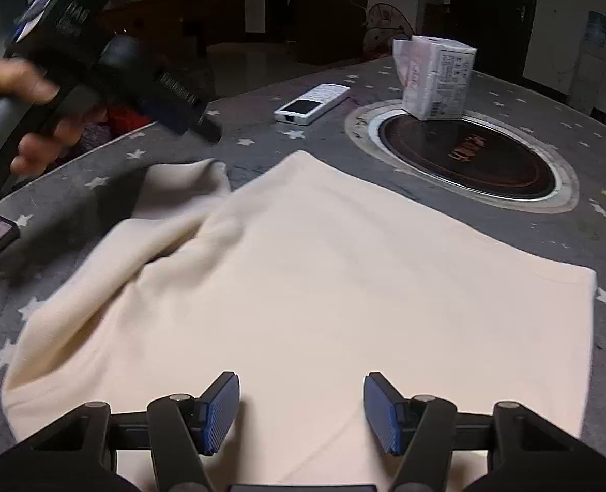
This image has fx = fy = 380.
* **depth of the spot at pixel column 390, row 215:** 11.7 inches.
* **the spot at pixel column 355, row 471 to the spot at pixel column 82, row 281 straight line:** 7.7 inches.
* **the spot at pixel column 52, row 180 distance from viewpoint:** 14.4 inches.
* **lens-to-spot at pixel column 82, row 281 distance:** 8.6 inches.
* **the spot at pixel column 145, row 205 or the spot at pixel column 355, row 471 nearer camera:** The spot at pixel column 355, row 471.
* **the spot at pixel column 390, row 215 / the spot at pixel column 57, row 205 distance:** 12.3 inches.
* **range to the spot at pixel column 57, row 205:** 12.7 inches.
